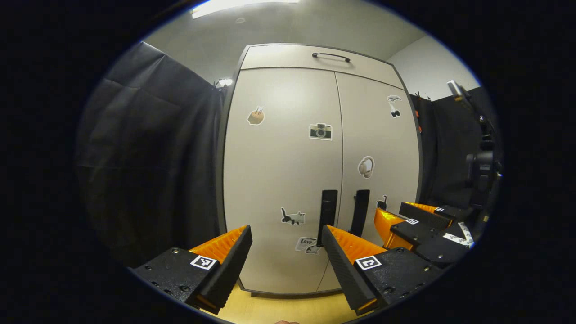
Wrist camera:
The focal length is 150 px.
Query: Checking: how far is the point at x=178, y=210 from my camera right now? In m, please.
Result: 0.59 metres
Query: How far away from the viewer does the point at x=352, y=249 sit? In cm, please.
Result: 9 centimetres
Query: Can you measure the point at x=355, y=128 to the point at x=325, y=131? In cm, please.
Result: 7 centimetres
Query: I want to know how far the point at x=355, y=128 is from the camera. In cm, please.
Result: 28 centimetres
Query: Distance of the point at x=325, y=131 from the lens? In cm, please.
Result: 28 centimetres
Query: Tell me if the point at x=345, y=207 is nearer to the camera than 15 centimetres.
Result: No
